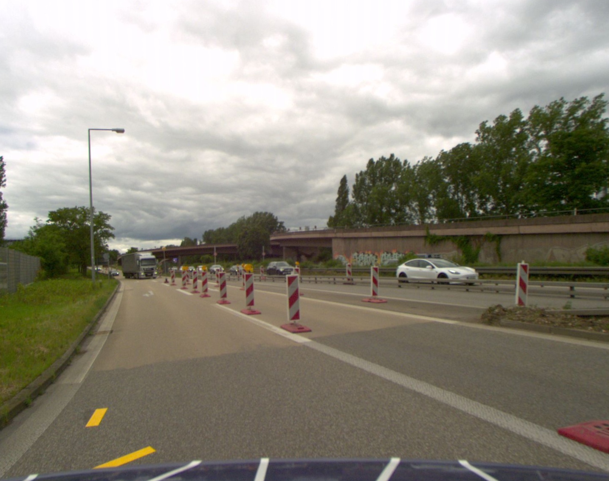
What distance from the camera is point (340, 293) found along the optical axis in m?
21.2

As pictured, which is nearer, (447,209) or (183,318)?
(183,318)

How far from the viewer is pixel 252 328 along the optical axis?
9.70m

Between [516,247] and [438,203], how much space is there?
2481cm

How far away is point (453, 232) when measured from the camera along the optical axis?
39.1m

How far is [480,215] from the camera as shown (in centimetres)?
5853

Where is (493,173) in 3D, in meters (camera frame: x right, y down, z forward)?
(24.53, -8.63, 54.75)

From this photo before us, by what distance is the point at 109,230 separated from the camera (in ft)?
180

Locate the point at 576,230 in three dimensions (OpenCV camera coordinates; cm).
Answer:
(1870, -55, 2924)

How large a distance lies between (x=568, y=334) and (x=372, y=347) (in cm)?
344

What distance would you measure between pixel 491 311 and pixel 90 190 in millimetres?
24514

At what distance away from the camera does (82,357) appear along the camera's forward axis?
278 inches

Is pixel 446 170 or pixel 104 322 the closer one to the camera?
pixel 104 322

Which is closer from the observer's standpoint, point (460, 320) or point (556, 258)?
point (460, 320)

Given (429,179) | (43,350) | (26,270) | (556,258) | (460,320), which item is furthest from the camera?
(429,179)

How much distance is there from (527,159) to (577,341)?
46.9 metres

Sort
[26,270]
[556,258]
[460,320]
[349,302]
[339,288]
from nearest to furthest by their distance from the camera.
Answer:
[460,320]
[349,302]
[339,288]
[556,258]
[26,270]

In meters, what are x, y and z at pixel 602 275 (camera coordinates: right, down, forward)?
(11.62, 1.45, 16.49)

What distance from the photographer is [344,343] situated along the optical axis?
8497 mm

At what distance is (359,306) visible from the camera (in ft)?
50.8

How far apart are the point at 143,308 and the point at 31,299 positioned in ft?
20.4

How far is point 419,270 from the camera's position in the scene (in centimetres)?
2103

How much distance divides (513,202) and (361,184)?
3168cm
